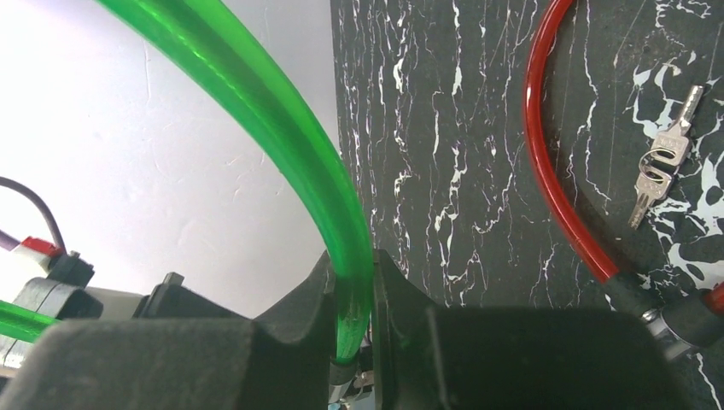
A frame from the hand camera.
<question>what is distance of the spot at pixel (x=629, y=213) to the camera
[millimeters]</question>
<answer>roughly 227 mm</answer>
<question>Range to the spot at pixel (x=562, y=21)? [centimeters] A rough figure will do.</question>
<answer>roughly 25 cm</answer>
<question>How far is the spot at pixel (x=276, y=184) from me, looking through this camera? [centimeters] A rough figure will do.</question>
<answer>roughly 77 cm</answer>
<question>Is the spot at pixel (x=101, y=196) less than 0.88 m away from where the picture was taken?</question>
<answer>yes</answer>
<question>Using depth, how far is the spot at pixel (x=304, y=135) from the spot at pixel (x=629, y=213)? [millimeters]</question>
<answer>roughly 234 mm</answer>
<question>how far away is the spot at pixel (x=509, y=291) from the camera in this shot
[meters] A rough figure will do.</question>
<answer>roughly 0.34 m</answer>
